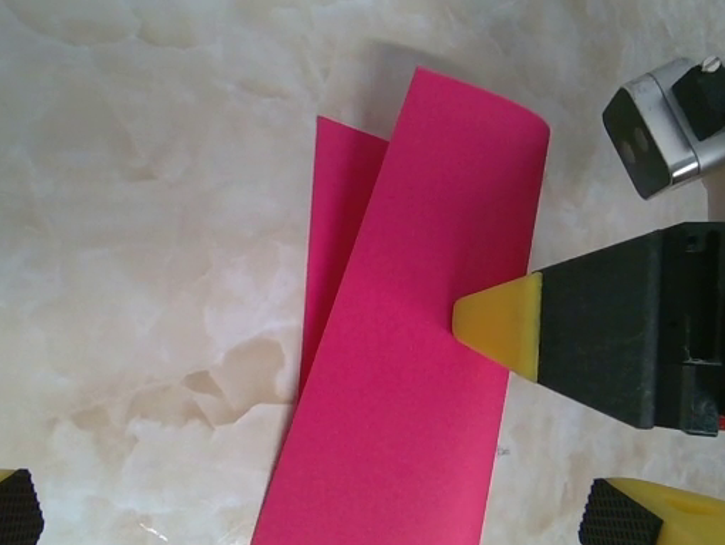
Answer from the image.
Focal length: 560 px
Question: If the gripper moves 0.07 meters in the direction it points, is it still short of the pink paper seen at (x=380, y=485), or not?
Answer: Yes

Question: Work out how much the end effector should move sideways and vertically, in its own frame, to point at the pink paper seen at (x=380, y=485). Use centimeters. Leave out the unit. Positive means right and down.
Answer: 3, 9

